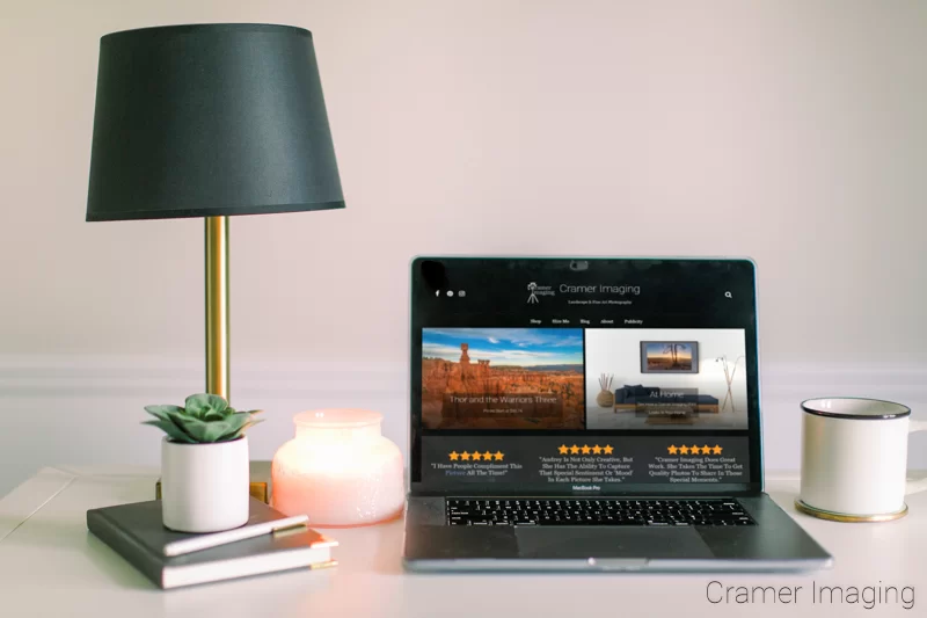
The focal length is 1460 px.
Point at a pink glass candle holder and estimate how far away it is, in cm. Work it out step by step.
Position in the image: (338, 470)
Edge pixels: (274, 459), (402, 480)
Size in pixels = sqrt((402 - 274)^2 + (480 - 459)^2) = 130 px
True size ≈ 12.2 cm
Depth = focal length * true size / size in pixels = 1460 * 12.2 / 130 = 137.0 cm
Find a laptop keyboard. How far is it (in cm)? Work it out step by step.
Position in the image: (596, 513)
Edge pixels: (447, 513), (749, 515)
Size in pixels = sqrt((749 - 447)^2 + (515 - 513)^2) = 302 px
True size ≈ 27.7 cm
Depth = focal length * true size / size in pixels = 1460 * 27.7 / 302 = 133.9 cm
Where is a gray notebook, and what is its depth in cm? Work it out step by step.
Position in the image: (205, 564)
Edge pixels: (87, 526), (330, 557)
Size in pixels = sqrt((330 - 87)^2 + (557 - 526)^2) = 245 px
True size ≈ 20.7 cm
Depth = focal length * true size / size in pixels = 1460 * 20.7 / 245 = 123.4 cm
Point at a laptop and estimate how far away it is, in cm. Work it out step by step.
Position in the image: (591, 417)
Edge pixels: (414, 372), (827, 553)
Size in pixels = sqrt((827 - 414)^2 + (553 - 372)^2) = 451 px
True size ≈ 44.1 cm
Depth = focal length * true size / size in pixels = 1460 * 44.1 / 451 = 142.8 cm
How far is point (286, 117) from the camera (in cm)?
131.9
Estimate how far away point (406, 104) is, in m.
1.830
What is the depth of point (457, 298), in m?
1.442
